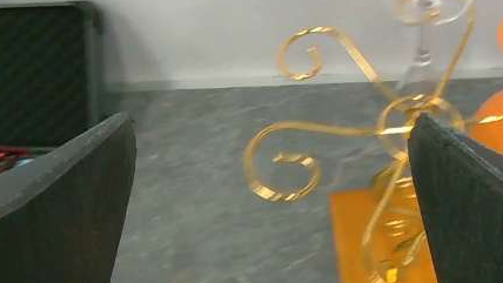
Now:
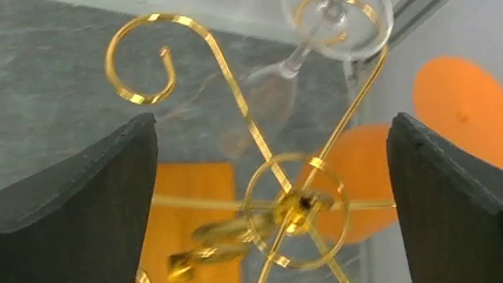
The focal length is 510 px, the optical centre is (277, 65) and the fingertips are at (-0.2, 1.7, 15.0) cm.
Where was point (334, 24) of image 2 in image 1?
[428, 7]
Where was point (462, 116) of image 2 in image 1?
out of view
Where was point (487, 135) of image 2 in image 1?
out of view
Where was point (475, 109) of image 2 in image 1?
out of view
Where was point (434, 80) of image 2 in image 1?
out of view
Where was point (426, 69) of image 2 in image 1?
out of view
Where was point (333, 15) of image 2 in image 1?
[425, 2]
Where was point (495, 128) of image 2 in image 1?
out of view
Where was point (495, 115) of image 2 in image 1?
out of view
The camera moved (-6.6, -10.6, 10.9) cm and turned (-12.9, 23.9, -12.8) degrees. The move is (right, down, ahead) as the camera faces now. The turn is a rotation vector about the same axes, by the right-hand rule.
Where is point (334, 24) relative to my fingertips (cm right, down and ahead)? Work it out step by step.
Same point in image 1: (428, 7)
Lens distortion: small
Corrected for the turn = (428, 7) rotated by (12.9, -23.9, 12.8) degrees = (236, -98)
Disparity in y = -98 - 24 = -122 px
Pixels from centre = -98 - 65 = -163 px
Depth = (focal length * move down - pixels from centre * move ahead) / disparity = (510 * (-10.6) - (-163) * 10.9) / (-122) = (-5406 - (-1776.7)) / (-122) = -3629.3 / (-122) = 29.7 cm
Right of the camera = (x - centre x) * depth / focal length = (334 - 277) * 29.7 / 510 = 3.3 cm
Down from the camera = (y - centre y) * depth / focal length = (24 - 65) * 29.7 / 510 = -2.4 cm
From the fingertips = (right, down, depth) - fingertips = (3.3, -2.4, 29.7) - (-0.2, 1.7, 15.0) = (3.5, -4.1, 14.7) cm
Would closing now pinch that exact spot? no
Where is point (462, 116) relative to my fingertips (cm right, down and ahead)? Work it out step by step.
Same point in image 1: out of view, so can't triangulate
Depth by eye ~ 29.4 cm
Right of the camera = (x - centre x) * depth / focal length = (462 - 277) * 29.4 / 510 = 10.7 cm
Down from the camera = (y - centre y) * depth / focal length = (116 - 65) * 29.4 / 510 = 2.9 cm
From the fingertips = (right, down, depth) - fingertips = (10.7, 2.9, 29.4) - (-0.2, 1.7, 15.0) = (10.9, 1.2, 14.4) cm
Would closing now pinch that exact spot? no
